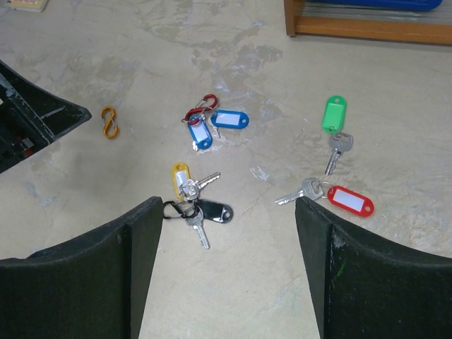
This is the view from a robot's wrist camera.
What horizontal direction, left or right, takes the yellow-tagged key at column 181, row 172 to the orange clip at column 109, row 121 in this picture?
left
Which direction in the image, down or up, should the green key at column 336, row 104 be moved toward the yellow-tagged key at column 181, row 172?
down
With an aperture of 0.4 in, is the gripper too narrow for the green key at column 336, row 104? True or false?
true
